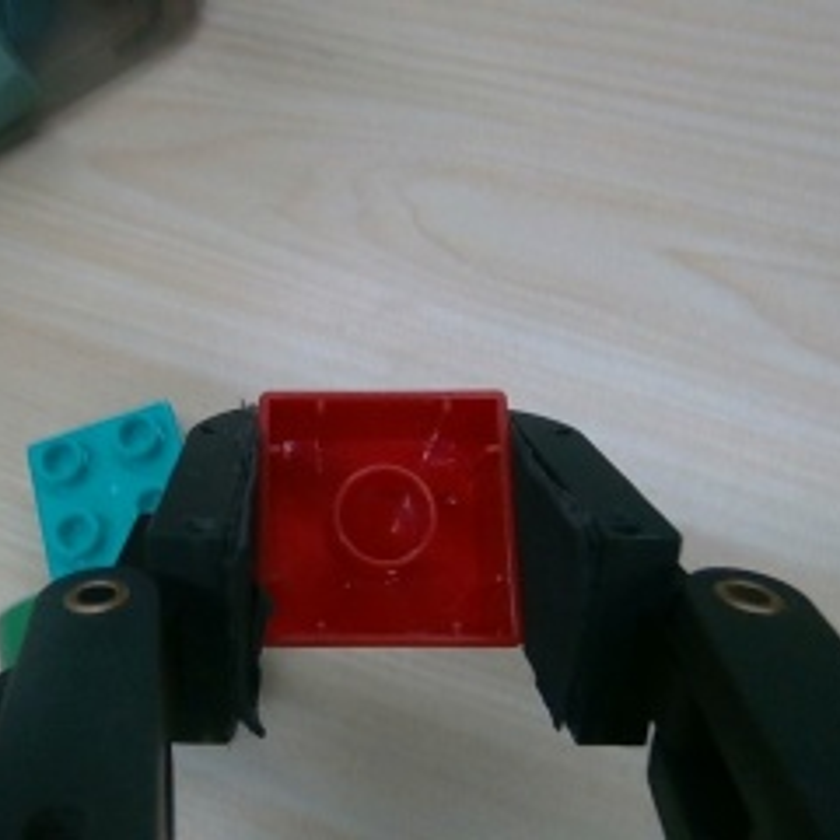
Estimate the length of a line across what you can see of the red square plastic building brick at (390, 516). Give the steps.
Real span ≈ 3.2 cm
Endpoints: (390, 393), (390, 645)
Span in the image = 645 − 393 = 252 px
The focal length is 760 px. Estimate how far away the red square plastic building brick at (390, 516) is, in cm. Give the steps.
Distance from the camera = focal length × real span ÷ span in the image = 760 × 3.2 ÷ 252 = 9.7 cm
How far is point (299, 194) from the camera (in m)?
0.205
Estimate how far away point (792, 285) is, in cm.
18.4
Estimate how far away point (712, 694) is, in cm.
6.1
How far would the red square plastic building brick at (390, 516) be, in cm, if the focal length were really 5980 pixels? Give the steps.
Distance from the camera = focal length × real span ÷ span in the image = 5980 × 3.2 ÷ 252 = 75.9 cm
